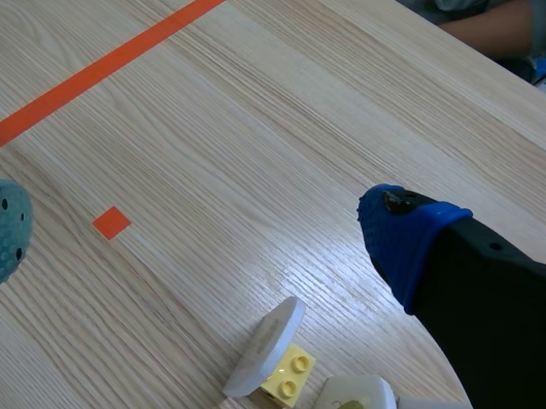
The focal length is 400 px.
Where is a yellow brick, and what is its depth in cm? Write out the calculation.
Pixel: (288, 374)
Edge pixels: (274, 400), (306, 353)
Apparent span = √((306 - 274)² + (400 - 353)²) = 57 px
Real span ≈ 3.3 cm
Depth = focal length · real span / apparent span = 400 · 3.3 / 57 = 23.2 cm
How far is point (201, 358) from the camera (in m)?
0.255
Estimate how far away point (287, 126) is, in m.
0.349
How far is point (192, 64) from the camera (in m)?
0.367
